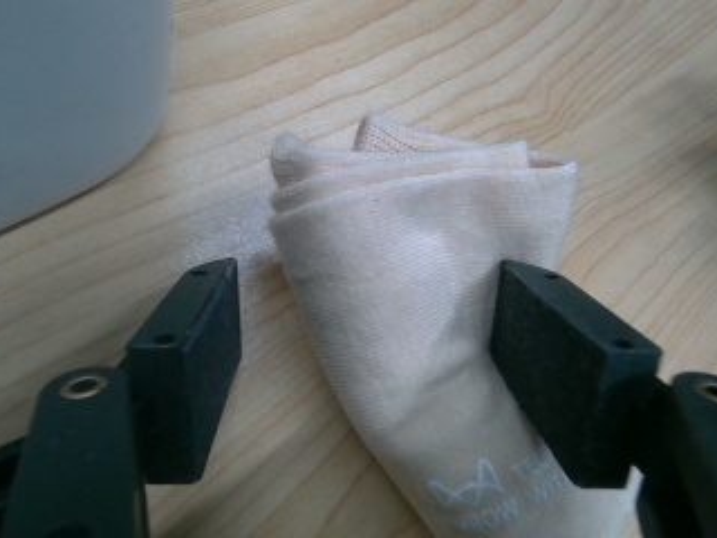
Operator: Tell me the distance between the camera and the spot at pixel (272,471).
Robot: 9.8 centimeters.
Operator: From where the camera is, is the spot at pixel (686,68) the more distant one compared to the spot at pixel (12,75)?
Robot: Yes.
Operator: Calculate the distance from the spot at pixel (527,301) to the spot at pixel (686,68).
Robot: 18.8 centimeters.
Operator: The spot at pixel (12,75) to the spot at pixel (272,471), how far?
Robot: 8.4 centimeters.
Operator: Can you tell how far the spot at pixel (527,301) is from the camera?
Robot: 8.5 centimeters.
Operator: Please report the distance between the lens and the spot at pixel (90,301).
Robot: 10.1 centimeters.
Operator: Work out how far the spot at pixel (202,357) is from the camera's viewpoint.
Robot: 7.0 centimeters.
